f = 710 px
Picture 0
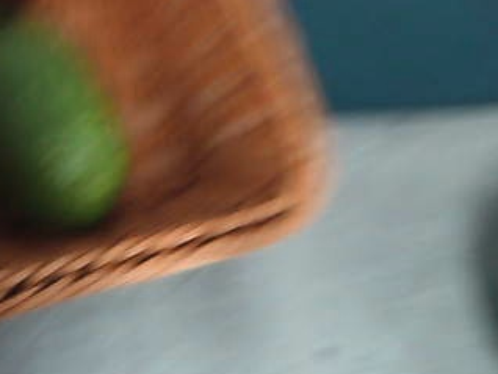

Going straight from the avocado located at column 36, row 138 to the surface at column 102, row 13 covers ten centimetres.
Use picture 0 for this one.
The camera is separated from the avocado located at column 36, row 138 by twenty-three centimetres.
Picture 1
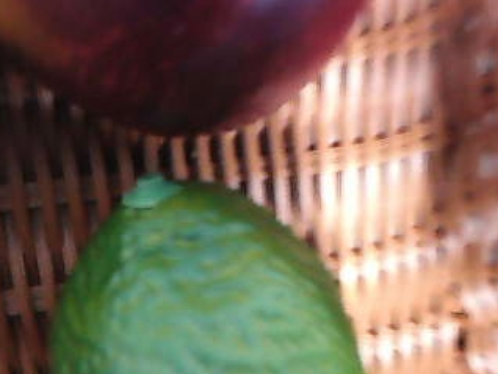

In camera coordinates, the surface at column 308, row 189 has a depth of sixteen centimetres.
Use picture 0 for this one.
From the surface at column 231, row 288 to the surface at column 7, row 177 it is eleven centimetres.
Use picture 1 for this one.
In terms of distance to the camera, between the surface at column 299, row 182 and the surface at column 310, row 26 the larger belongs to the surface at column 299, row 182.
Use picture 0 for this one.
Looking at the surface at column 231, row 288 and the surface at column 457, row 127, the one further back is the surface at column 457, row 127.
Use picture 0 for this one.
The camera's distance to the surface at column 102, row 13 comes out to thirty-one centimetres.
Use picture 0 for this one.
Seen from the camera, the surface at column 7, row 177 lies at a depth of twenty-four centimetres.
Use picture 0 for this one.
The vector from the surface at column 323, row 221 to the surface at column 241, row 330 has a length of six centimetres.
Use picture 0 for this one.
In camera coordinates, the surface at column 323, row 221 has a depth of thirty-two centimetres.
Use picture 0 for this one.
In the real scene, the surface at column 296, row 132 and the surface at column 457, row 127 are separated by fourteen centimetres, point to point.
